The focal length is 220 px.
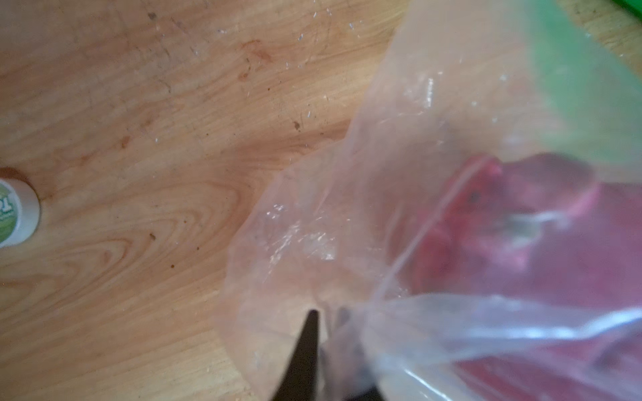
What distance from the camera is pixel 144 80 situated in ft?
0.526

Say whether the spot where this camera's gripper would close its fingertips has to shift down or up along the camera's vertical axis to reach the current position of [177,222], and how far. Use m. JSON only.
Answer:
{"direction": "up", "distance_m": 0.032}

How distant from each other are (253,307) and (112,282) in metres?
0.102

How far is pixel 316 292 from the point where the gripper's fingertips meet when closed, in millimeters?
63

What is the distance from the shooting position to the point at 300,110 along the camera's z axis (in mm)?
159

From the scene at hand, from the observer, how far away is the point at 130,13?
16.1 cm

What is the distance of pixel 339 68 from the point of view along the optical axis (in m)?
0.159

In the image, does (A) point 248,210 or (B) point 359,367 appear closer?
(B) point 359,367

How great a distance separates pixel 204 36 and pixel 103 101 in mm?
85

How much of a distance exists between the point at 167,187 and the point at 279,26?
13.3 centimetres

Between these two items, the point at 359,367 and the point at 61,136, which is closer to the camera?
the point at 359,367

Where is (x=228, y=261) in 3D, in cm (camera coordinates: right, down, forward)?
(-6.8, 4.5, 15.8)

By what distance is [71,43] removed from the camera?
0.529 ft

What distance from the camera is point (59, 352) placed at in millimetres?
159

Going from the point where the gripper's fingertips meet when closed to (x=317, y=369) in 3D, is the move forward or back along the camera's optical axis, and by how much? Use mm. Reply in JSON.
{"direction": "back", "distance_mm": 26}

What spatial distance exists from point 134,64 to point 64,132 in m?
0.068

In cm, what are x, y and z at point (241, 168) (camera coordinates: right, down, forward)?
(-5.9, -1.7, 15.9)

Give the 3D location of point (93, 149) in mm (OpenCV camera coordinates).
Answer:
(-165, -30, 160)

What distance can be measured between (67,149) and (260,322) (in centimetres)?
18.0

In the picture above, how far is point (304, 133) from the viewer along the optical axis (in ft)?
0.520

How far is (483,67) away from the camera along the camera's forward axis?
0.156 metres

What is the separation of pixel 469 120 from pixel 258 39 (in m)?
0.157

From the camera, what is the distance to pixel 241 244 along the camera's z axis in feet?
0.519

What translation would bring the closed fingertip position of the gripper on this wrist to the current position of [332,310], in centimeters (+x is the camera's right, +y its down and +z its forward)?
(0.5, 2.4, 5.7)

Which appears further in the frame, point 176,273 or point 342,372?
point 176,273
